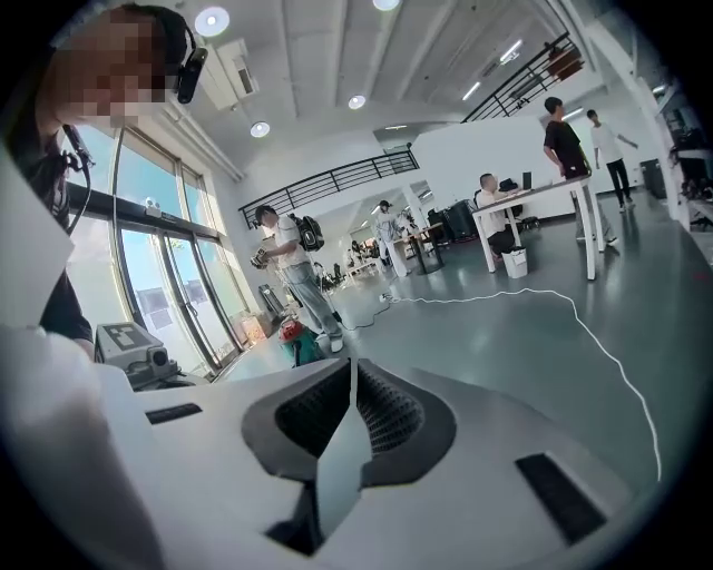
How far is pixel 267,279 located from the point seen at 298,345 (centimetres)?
Somewhere around 420 centimetres.
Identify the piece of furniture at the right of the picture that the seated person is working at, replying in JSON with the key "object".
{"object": "white table"}
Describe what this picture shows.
A fisheye view of a bright, high-ceilinged workspace shows several people standing or sitting around, with a white cable across the grey-green floor and part of a gripper in the foreground.
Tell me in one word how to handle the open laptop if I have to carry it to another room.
Carefully
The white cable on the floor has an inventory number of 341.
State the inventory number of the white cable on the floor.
The white cable's inventory number is 341.
